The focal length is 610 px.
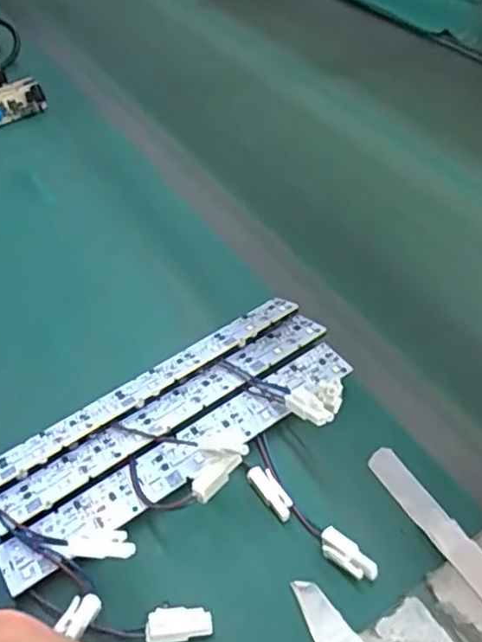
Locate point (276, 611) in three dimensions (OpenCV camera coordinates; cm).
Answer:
(1.4, 12.0, 26.9)

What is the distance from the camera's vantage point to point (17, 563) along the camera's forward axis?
269mm

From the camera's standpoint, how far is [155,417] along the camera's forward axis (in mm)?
311

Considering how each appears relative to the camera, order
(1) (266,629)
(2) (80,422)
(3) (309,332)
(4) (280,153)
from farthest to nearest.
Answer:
1. (4) (280,153)
2. (3) (309,332)
3. (2) (80,422)
4. (1) (266,629)

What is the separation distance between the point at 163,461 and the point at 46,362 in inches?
17.68

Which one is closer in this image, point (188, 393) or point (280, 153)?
point (188, 393)

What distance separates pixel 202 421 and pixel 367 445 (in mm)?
85

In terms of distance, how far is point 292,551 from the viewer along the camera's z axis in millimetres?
285

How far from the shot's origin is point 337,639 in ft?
0.856

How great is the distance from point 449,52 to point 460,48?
1.5 cm

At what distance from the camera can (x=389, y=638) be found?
26.1cm

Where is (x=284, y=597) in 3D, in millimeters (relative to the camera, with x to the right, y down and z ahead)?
(18, 115, 272)

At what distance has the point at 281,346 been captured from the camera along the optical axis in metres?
0.343

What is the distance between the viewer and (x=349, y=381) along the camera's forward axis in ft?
1.128

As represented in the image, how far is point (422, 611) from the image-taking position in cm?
26.9

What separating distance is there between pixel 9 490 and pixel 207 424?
0.321 feet

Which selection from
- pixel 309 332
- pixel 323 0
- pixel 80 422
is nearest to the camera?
pixel 80 422

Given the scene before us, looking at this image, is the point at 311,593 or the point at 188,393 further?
the point at 188,393

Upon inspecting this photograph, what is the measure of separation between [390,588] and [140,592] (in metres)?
0.106

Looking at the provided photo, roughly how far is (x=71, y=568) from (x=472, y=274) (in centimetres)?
34.3

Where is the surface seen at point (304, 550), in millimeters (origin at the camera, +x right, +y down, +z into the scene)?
(28, 101, 285)

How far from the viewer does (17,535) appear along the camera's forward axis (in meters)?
0.269

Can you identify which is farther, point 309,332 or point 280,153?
point 280,153
